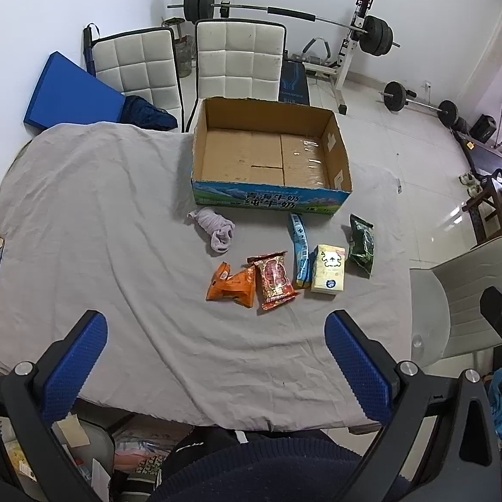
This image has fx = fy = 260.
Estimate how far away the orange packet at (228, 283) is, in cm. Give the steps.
True span: about 8.5 cm
Endpoints: (212, 280), (255, 288)
Span in pixels = sqrt((255 - 212)^2 + (288 - 280)^2) = 44 px
Distance from the camera = focal length * true span / span in pixels = 260 * 8.5 / 44 = 50.2 cm
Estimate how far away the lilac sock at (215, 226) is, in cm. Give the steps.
True span: about 9.6 cm
Endpoints: (203, 208), (229, 245)
Span in pixels = sqrt((229 - 203)^2 + (245 - 208)^2) = 45 px
Distance from the camera = focal length * true span / span in pixels = 260 * 9.6 / 45 = 55.5 cm
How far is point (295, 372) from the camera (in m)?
0.43
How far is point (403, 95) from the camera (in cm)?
155.0
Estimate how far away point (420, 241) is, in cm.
128.3
